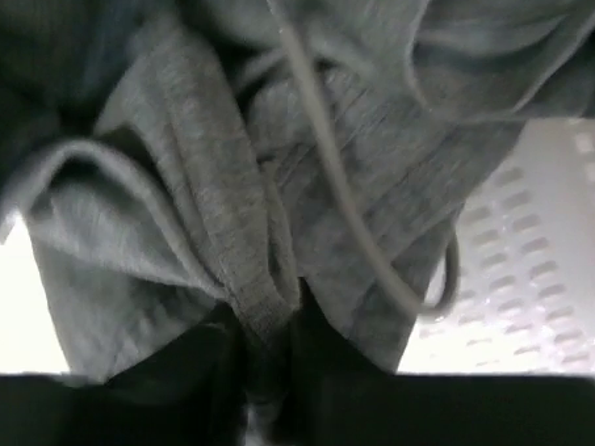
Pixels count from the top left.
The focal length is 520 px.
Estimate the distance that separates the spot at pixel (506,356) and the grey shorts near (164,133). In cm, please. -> 15.5 cm.
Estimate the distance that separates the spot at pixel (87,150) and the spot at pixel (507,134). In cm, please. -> 11.4 cm.
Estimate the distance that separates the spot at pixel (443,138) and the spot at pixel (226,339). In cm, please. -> 8.0 cm.
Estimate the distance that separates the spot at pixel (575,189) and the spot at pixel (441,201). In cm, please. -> 7.6 cm.
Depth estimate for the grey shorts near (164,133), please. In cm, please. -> 12.8 cm.
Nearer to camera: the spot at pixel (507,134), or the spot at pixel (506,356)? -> The spot at pixel (507,134).
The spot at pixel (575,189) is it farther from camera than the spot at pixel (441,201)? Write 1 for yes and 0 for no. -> 1
